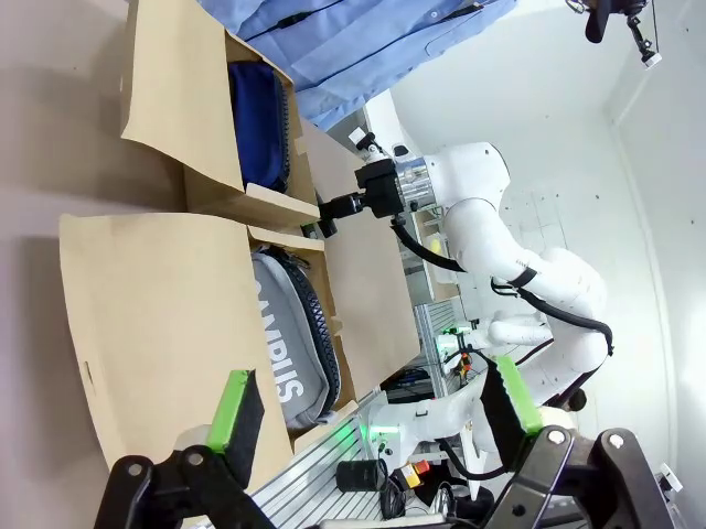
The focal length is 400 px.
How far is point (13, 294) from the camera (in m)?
0.226
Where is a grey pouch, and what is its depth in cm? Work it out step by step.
Position in the image: (302, 355)
Edge pixels: (279, 249), (317, 422)
Apparent size = √((317 − 279)² + (422 − 249)²) = 177 px
True size ≈ 20.7 cm
Depth = focal length × true size ÷ apparent size = 400 × 20.7 ÷ 177 = 46.8 cm
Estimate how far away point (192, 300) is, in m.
0.312
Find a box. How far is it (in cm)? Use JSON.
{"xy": [178, 112], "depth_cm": 28.9}
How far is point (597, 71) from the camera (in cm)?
232.2
